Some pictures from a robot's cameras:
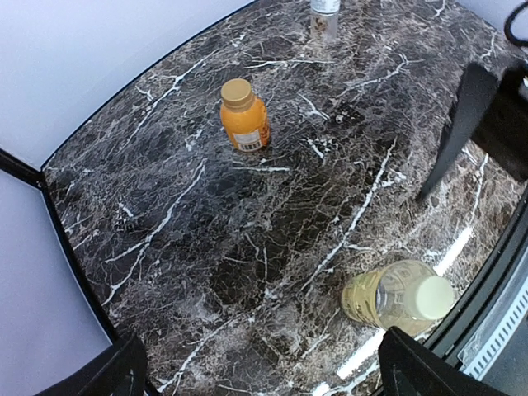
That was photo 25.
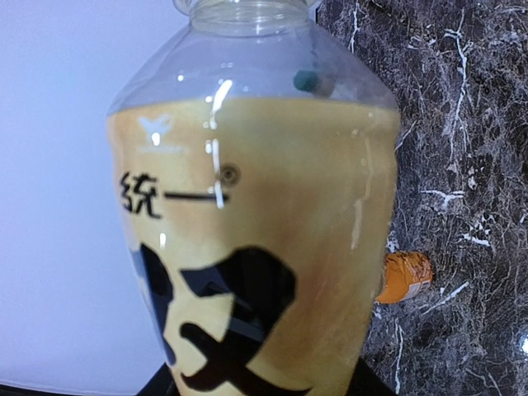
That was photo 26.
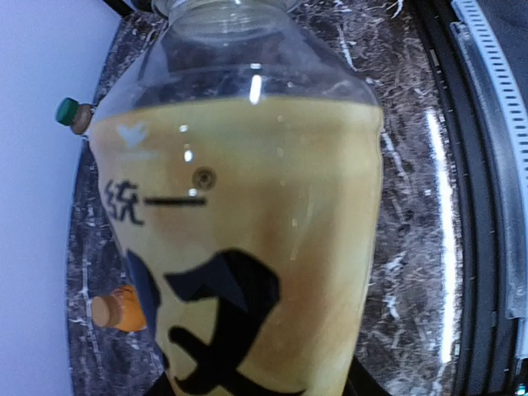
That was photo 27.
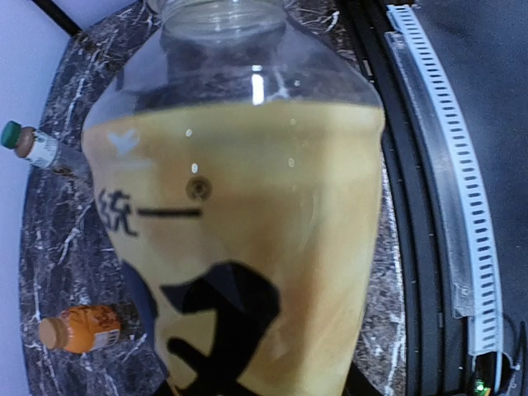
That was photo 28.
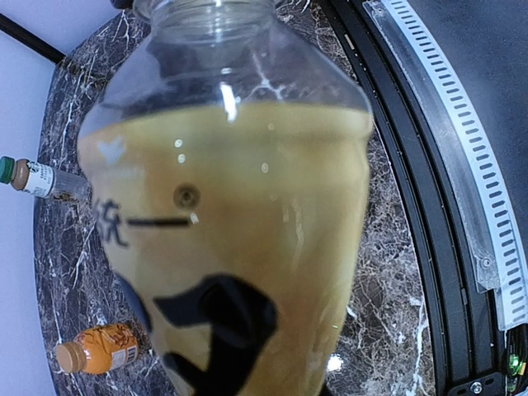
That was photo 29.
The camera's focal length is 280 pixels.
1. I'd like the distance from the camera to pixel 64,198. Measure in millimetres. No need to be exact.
409 millimeters
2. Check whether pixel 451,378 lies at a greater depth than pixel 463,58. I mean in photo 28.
no
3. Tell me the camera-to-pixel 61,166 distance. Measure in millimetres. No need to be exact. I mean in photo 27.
544 millimeters
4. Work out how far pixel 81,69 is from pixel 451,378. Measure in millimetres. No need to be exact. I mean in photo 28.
894 millimeters
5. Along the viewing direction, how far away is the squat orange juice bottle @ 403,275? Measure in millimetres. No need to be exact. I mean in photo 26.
297 millimeters
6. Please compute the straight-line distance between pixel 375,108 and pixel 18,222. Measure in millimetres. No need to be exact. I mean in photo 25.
657 millimeters
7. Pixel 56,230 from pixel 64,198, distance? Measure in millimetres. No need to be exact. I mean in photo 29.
108 millimeters
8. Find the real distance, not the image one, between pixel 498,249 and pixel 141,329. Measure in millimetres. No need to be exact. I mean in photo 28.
475 millimeters
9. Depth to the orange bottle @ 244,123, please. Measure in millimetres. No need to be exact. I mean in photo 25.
362 millimeters
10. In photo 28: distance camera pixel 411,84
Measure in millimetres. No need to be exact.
324 millimeters
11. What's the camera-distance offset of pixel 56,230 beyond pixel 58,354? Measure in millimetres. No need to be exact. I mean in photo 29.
211 millimeters
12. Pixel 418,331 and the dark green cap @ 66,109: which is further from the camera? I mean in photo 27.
the dark green cap @ 66,109
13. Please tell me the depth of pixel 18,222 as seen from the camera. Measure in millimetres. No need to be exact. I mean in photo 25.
382 millimeters
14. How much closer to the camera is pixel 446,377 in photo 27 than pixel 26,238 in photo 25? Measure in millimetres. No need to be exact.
151 millimeters
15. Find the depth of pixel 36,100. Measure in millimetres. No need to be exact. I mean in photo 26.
424 millimeters
